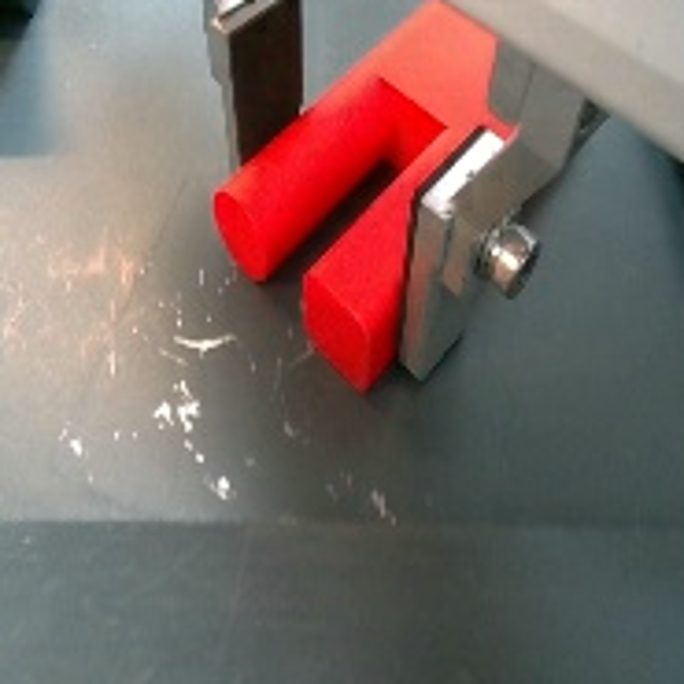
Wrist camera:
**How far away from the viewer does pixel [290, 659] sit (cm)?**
8 cm

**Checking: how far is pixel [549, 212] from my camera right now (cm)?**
16 cm

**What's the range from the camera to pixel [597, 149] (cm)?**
17 cm

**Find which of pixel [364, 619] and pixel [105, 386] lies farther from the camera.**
Pixel [105, 386]

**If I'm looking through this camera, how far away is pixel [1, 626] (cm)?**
8 cm

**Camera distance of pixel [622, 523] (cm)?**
12 cm

